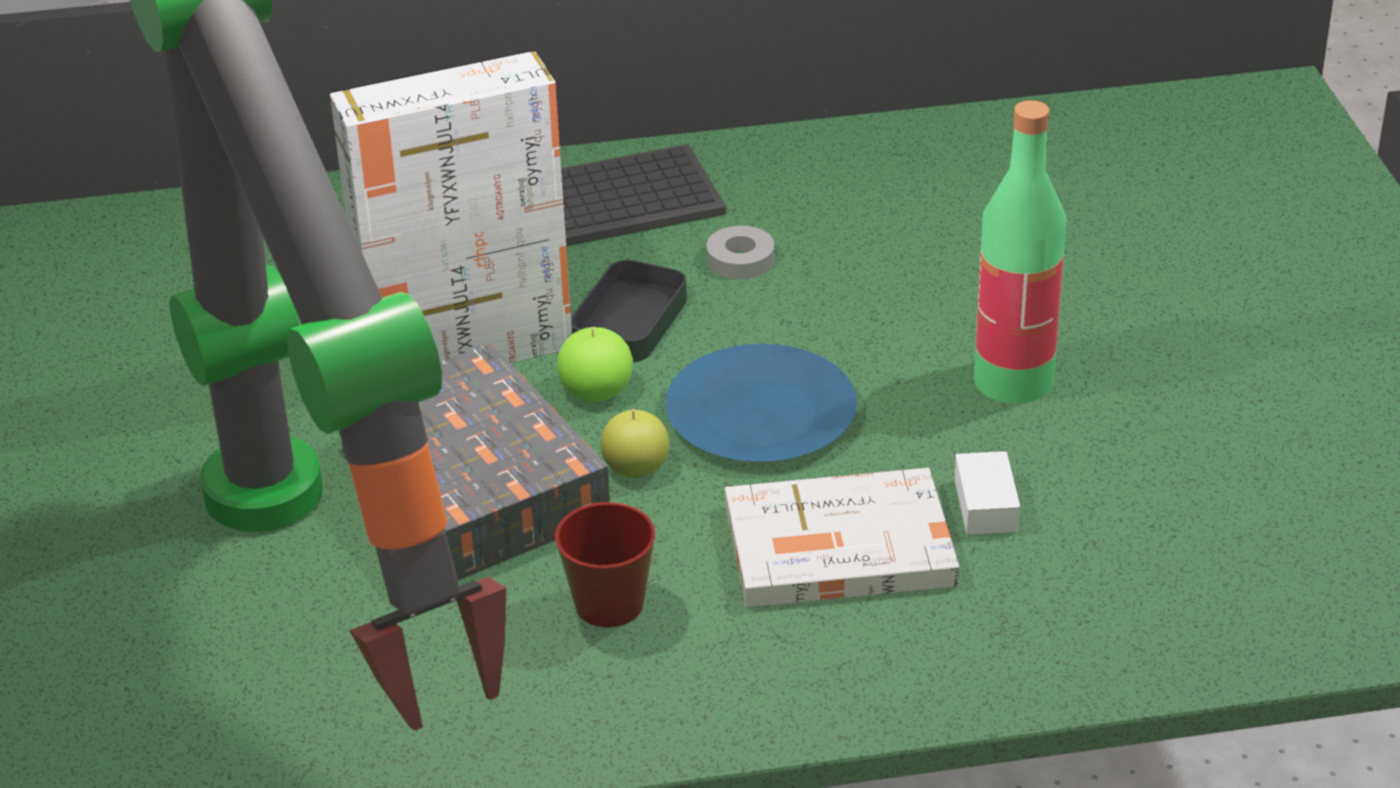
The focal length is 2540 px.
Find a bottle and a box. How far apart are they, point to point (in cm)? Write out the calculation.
Bottle: pixel (1021, 271), depth ≈ 231.1 cm
Box: pixel (503, 461), depth ≈ 225.5 cm
Difference across the image ≈ 49.8 cm
Depth difference = 231.1 − 225.5 = 5.6 cm
Total distance = √(difference across the image² + depth difference²) = √(49.8² + 5.6²) = 50.1 cm
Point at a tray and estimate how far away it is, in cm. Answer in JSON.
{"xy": [634, 304], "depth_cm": 254.1}
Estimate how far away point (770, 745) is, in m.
2.055
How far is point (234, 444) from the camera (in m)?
2.245
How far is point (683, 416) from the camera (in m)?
2.379
